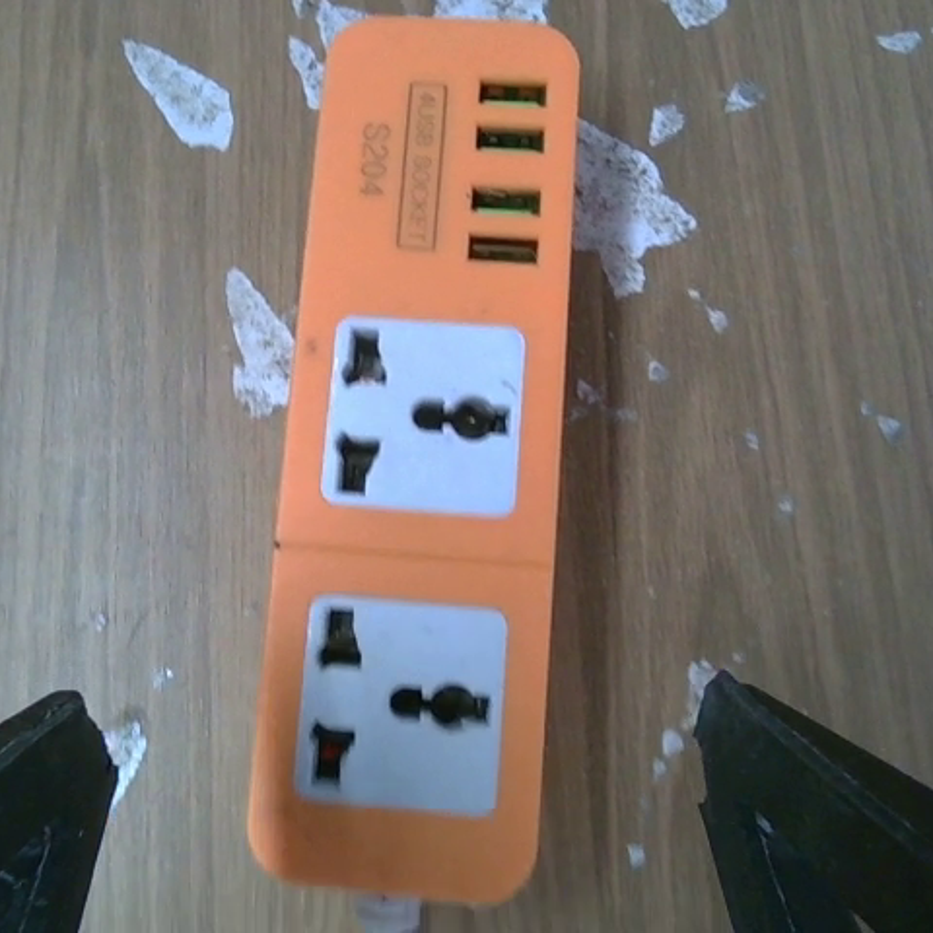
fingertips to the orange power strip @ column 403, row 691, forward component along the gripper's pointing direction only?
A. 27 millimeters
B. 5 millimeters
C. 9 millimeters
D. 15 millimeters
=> A
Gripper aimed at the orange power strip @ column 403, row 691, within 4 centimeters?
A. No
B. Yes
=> B
